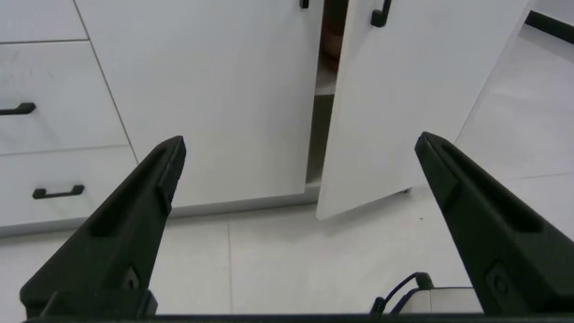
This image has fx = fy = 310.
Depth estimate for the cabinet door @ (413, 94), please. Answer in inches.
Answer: Around 24.6 in.
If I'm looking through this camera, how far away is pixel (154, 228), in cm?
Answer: Close to 9.7 cm.
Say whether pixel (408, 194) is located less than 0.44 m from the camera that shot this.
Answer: No
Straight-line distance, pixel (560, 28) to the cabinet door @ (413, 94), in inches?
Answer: 81.8 in or so.
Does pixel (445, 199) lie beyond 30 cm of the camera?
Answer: No
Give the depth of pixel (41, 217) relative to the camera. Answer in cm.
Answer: Somewhere near 72.7 cm.
